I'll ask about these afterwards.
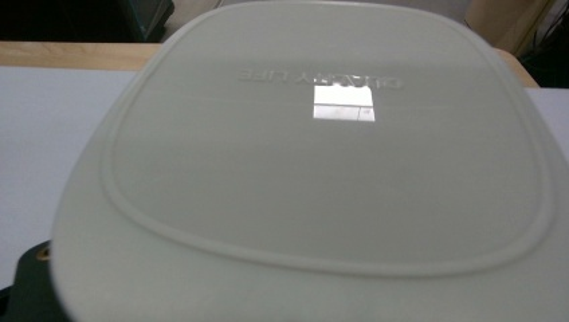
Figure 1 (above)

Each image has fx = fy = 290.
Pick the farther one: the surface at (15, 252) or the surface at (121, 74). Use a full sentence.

Depth comparison of the surface at (15, 252) and the surface at (121, 74): the farther is the surface at (121, 74).

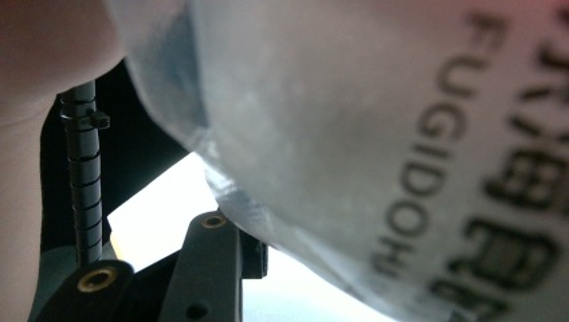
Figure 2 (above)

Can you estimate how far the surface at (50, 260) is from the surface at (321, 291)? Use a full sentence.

A string stretched from the surface at (321, 291) to the surface at (50, 260) would measure 22.9 cm.

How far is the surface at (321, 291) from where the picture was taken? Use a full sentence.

The z-distance from the camera to the surface at (321, 291) is 23.4 cm.

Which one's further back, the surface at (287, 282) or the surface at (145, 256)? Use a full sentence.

Between the surface at (287, 282) and the surface at (145, 256), the one lying at greater depth is the surface at (145, 256).

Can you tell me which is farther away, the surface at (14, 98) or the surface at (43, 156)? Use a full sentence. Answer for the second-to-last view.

Between the surface at (14, 98) and the surface at (43, 156), the object deeper in the scene is the surface at (14, 98).

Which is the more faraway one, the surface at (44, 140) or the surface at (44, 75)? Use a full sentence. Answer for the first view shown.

Of the surface at (44, 140) and the surface at (44, 75), the one with the larger depth is the surface at (44, 75).

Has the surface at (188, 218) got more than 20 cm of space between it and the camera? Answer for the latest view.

yes

